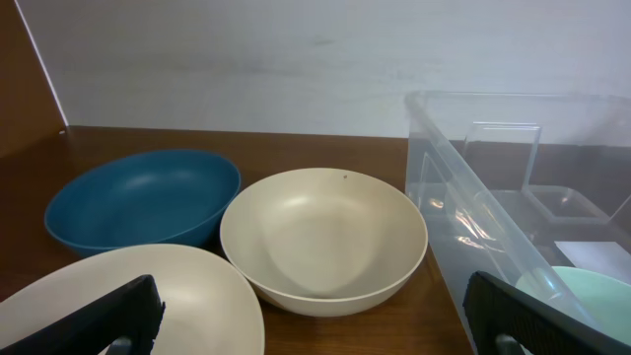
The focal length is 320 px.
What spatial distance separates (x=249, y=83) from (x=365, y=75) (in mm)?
210

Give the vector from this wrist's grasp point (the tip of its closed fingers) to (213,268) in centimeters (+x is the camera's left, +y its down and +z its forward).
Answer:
(8.4, 4.0, 16.6)

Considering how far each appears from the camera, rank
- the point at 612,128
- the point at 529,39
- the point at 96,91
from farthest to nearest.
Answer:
the point at 96,91, the point at 529,39, the point at 612,128

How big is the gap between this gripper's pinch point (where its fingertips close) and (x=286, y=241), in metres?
0.27

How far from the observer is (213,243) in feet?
1.17

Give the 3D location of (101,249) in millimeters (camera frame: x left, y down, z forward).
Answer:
(187, 62, 275)

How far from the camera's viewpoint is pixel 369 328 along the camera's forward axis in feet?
0.88

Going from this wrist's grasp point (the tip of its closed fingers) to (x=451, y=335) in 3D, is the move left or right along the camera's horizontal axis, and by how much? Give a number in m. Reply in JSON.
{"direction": "right", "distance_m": 0.113}

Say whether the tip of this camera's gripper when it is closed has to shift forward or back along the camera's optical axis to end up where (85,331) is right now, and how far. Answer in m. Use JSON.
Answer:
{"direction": "back", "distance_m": 0.030}

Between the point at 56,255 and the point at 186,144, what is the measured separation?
11.28 inches

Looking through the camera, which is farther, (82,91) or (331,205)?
(82,91)

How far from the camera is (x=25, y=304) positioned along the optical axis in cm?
23.0

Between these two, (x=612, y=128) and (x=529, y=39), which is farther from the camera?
(x=529, y=39)

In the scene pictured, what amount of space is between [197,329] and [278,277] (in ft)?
0.28

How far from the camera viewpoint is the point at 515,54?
0.53 metres

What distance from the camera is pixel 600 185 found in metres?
0.40

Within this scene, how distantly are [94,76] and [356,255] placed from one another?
0.60m

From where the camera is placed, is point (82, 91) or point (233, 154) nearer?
point (233, 154)

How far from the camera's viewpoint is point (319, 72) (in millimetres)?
569

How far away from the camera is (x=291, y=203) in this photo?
1.301ft

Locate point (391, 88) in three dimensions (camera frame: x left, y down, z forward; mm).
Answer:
(-135, -162, 574)

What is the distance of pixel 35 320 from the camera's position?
0.23m

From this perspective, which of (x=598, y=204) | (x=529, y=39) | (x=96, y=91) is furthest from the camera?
(x=96, y=91)

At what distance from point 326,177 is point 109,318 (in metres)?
0.34

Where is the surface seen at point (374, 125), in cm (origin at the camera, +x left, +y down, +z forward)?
(-10.9, -10.0, 61.1)

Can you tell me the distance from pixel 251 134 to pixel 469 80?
1.346ft

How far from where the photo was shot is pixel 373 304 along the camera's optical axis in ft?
0.84
